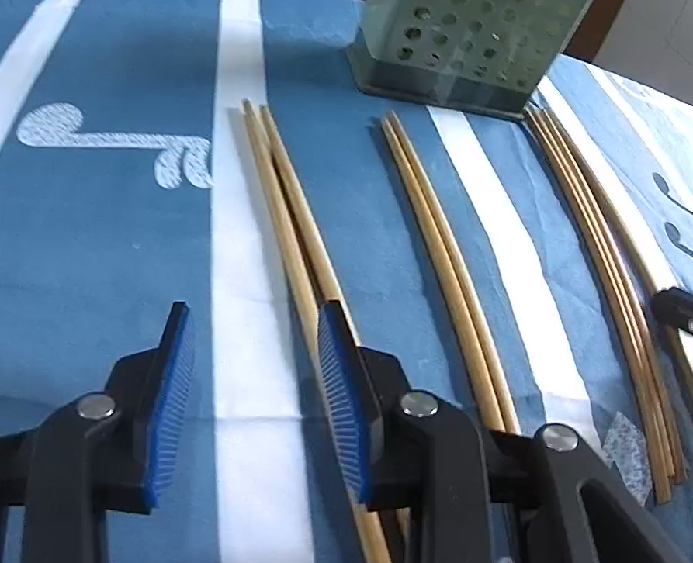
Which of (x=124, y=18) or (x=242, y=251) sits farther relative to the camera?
(x=124, y=18)

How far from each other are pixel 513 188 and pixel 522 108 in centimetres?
8.5

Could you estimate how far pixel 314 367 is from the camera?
169 millimetres

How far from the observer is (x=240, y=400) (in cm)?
15.4

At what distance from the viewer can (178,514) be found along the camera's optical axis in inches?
5.00

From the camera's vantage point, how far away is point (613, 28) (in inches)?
62.85

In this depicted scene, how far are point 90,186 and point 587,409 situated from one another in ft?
0.795

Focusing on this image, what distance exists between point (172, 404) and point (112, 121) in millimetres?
169

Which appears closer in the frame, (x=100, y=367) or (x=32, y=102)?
(x=100, y=367)

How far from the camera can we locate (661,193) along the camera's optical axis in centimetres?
33.6

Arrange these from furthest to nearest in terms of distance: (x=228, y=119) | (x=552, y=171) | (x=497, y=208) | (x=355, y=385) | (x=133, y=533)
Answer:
1. (x=552, y=171)
2. (x=497, y=208)
3. (x=228, y=119)
4. (x=133, y=533)
5. (x=355, y=385)

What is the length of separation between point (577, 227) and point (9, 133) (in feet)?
1.038

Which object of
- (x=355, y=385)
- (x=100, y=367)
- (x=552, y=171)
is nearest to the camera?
(x=355, y=385)

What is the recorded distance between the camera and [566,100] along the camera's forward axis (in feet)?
1.213

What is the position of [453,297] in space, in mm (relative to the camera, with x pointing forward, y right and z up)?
(200, 46, -8)

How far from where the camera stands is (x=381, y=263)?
0.205m

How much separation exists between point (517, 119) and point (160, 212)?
0.826 ft

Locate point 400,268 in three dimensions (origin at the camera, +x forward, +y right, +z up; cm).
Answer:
(20.6, 2.3, 0.5)

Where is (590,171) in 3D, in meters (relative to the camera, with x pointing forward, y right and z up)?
(0.308, 0.180, 0.070)

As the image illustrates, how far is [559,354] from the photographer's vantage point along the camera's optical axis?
20.7 centimetres

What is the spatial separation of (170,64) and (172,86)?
2.3cm

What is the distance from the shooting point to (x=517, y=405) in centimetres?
18.5

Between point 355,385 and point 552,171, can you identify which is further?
point 552,171
